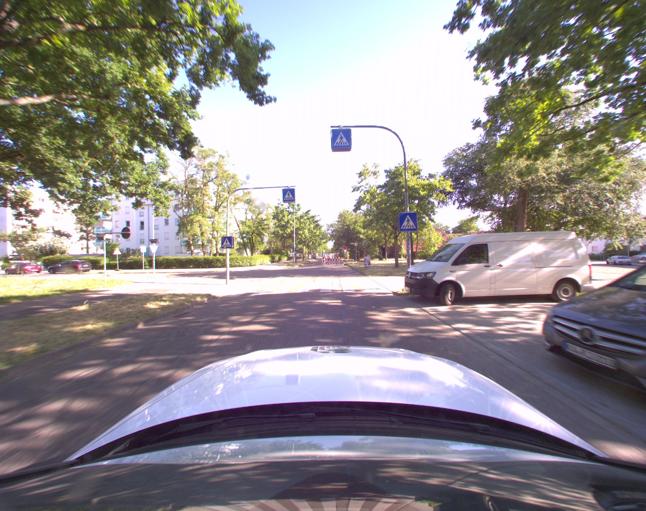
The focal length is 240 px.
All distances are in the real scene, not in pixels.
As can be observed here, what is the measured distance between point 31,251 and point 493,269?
6454 centimetres

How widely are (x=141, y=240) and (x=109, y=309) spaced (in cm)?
5297

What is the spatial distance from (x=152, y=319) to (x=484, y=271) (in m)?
9.48

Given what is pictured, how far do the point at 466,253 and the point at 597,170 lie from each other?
20.2 ft

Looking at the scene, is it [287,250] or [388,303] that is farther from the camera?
[287,250]

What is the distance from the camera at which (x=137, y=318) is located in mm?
6286

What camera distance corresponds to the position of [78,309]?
6960 millimetres

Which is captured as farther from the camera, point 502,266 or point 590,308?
point 502,266

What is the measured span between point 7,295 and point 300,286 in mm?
11774

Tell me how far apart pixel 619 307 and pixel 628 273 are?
1.30 metres

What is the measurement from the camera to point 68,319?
5882 millimetres

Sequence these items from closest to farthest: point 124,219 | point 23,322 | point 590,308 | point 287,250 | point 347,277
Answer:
1. point 590,308
2. point 23,322
3. point 347,277
4. point 124,219
5. point 287,250

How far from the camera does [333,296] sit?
28.6ft

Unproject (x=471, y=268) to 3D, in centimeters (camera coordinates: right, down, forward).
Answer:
(422, 43, 710)

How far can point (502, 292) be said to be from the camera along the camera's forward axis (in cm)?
708

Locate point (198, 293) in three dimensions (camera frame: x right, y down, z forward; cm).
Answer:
(-584, 175, 1092)

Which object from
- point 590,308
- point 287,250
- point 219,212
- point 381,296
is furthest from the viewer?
point 287,250

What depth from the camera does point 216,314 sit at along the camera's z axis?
691 centimetres

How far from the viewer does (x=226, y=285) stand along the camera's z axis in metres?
13.9

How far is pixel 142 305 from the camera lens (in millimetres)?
7395

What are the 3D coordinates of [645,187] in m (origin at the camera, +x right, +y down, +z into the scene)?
(22.52, -4.68, 17.09)

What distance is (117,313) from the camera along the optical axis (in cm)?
666

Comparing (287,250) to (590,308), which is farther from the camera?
(287,250)
